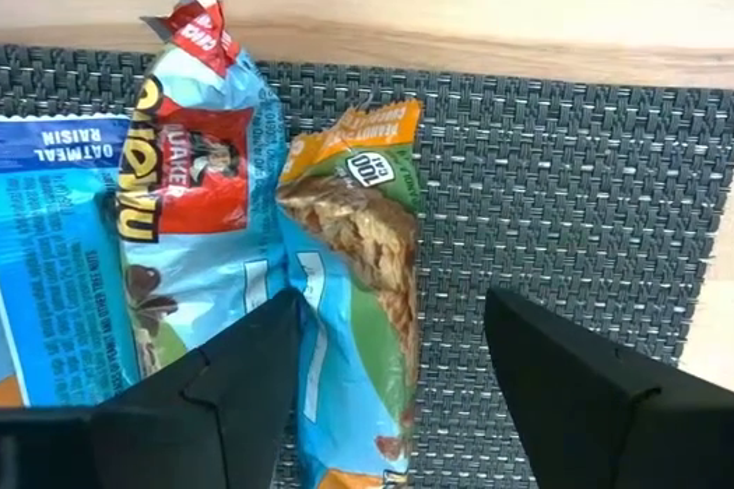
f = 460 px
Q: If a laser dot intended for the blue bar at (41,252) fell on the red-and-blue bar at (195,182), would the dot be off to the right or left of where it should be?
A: right
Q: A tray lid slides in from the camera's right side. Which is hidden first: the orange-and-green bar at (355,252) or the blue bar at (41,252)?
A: the orange-and-green bar
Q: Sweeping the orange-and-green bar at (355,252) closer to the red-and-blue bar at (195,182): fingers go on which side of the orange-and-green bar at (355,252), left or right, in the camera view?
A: right
